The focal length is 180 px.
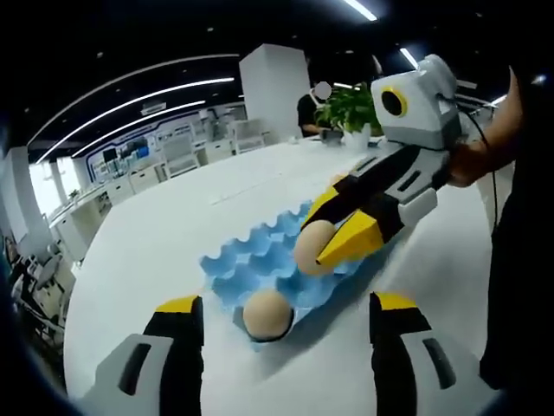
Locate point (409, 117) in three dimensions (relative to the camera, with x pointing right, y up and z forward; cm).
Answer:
(10.1, 7.5, 10.7)

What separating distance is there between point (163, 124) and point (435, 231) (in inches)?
292.56

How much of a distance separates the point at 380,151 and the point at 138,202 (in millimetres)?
873

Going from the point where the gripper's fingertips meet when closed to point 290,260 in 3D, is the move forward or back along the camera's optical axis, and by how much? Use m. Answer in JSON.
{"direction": "forward", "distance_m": 0.081}

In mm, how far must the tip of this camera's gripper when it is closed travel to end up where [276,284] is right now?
43

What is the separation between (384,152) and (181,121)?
23.916ft

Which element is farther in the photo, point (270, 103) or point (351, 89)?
point (270, 103)

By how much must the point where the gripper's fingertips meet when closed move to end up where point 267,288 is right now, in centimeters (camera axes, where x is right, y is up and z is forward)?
(-1.2, -2.0, 3.5)

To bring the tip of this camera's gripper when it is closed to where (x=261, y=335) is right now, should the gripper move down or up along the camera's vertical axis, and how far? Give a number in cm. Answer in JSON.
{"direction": "down", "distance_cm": 4.9}

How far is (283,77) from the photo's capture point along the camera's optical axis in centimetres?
283.1

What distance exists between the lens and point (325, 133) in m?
0.97

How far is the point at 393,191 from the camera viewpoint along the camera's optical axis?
115mm

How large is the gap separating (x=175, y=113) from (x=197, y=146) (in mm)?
4182

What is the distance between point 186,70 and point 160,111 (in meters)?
2.50

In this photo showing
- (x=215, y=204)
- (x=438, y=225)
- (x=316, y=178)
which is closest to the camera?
(x=438, y=225)

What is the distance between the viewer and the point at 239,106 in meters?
6.11

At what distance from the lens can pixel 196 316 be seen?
78mm

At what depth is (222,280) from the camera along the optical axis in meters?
0.18

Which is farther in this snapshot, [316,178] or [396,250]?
[316,178]

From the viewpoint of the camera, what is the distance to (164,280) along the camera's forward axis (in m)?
0.23

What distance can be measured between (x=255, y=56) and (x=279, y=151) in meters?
3.23

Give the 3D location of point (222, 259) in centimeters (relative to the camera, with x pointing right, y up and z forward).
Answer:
(-7.9, -6.3, 22.5)

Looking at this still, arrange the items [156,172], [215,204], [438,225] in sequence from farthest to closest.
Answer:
[156,172] → [215,204] → [438,225]

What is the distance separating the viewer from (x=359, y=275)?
7.83 inches

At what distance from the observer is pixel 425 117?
92 millimetres

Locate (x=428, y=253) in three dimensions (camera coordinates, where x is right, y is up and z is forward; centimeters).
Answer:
(20.6, -6.0, 19.6)

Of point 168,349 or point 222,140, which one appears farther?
point 222,140
